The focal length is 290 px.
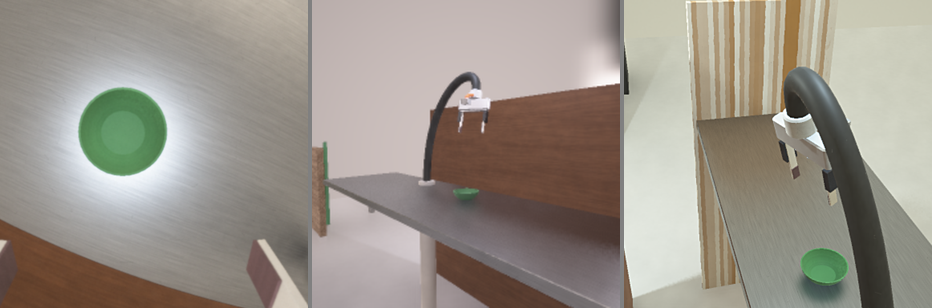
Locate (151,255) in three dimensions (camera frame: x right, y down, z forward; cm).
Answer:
(-0.2, 14.5, 40.2)

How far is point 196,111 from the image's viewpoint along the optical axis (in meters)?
0.403

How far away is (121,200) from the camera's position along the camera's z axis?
397mm

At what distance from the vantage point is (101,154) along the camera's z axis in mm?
379

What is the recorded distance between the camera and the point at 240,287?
0.416 meters

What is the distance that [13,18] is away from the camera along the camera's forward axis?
1.232 ft

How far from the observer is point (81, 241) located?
1.290 feet

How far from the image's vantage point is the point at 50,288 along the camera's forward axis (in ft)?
2.601

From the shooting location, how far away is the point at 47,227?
38.8 cm

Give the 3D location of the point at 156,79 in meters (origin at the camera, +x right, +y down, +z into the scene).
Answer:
(0.004, -0.103, 0.397)

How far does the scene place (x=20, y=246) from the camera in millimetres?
969
